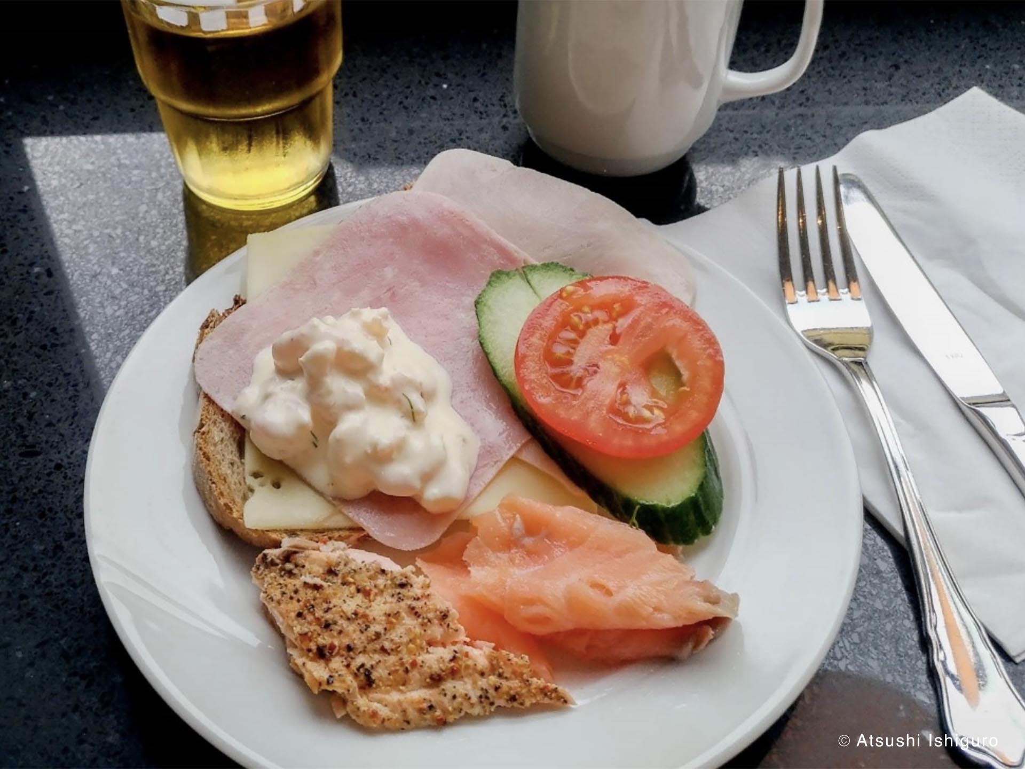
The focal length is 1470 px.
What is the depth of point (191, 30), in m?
0.519
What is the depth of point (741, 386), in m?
0.498
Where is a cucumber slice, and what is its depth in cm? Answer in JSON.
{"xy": [604, 478], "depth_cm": 46.5}
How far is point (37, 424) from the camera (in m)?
0.516
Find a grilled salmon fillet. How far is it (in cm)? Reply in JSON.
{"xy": [384, 641], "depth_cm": 41.7}
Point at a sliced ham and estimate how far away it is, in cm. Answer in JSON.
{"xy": [425, 306], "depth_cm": 51.2}
